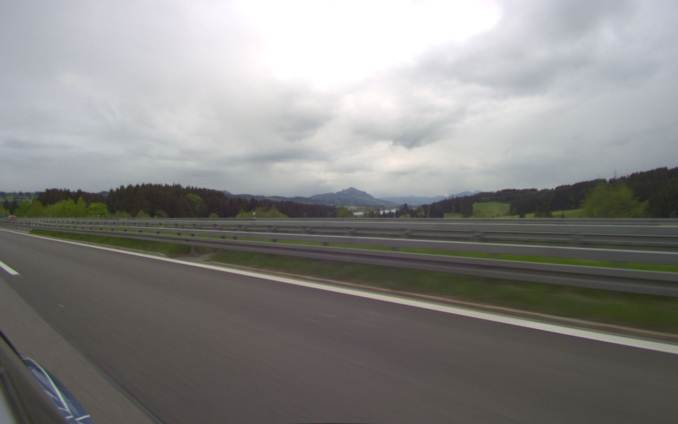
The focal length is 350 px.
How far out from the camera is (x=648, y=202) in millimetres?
22651

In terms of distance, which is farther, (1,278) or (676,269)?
(1,278)

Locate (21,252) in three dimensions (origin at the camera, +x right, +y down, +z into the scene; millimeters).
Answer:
(-14413, 1847, 16228)

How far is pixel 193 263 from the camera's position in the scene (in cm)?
1179

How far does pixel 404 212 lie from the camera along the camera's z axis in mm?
33656

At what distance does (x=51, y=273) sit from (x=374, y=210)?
28811mm

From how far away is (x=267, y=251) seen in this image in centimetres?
972

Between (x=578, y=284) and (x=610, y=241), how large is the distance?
116 inches

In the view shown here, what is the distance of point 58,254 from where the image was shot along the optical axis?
14.6m

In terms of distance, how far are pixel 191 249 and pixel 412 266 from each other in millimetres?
9699

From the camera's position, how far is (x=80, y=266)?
1100 cm

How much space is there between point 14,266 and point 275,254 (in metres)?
8.81

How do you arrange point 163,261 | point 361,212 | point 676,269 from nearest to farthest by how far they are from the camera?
point 676,269 → point 163,261 → point 361,212

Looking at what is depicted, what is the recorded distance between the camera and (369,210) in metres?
36.0

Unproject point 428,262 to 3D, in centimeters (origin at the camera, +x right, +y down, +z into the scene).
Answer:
(178, 95, 662)

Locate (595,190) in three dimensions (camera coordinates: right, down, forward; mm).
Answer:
(17957, -1324, 24167)

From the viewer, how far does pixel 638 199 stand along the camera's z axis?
73.8 ft

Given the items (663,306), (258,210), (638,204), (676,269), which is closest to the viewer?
(663,306)

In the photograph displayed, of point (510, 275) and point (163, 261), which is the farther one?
point (163, 261)

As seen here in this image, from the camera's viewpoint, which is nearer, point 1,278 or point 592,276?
point 592,276

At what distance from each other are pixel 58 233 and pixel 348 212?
25.4 metres

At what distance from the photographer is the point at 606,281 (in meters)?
4.85

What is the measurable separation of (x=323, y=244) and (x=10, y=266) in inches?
411
